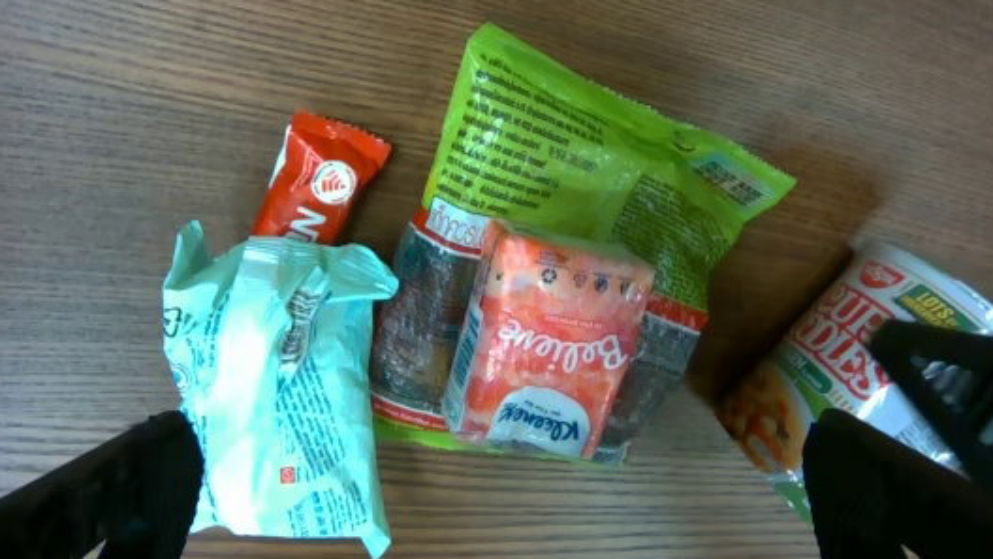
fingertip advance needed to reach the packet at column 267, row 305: 7.7cm.
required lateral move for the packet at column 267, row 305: Left.
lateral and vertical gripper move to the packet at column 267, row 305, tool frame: 6.8cm left and 2.5cm down.
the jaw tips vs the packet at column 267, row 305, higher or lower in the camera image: Lower.
